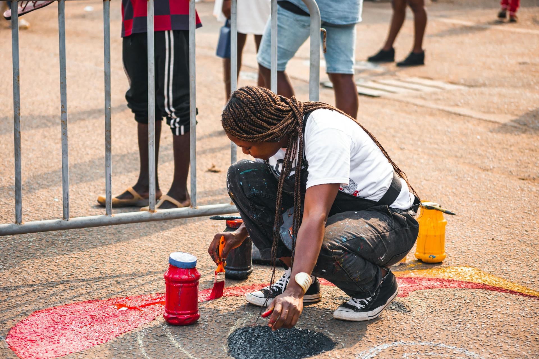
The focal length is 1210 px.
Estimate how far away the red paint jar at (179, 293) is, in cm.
498.4
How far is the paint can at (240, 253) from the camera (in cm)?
602.0
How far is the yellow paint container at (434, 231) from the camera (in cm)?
638.7
